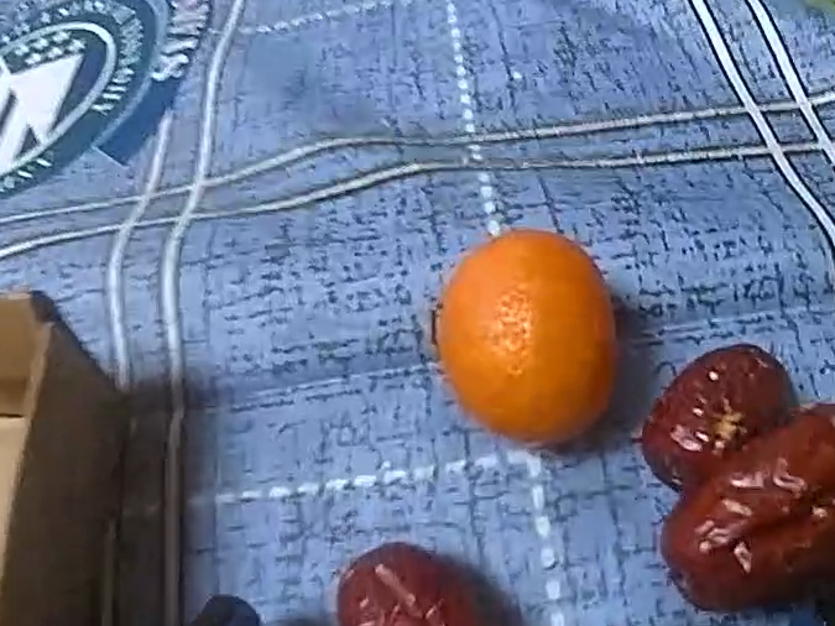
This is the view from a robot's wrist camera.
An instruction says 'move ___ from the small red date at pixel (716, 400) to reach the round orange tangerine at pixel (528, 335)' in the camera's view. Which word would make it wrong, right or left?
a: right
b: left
a
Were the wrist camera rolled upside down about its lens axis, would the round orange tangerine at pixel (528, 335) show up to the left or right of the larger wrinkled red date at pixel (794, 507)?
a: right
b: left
a
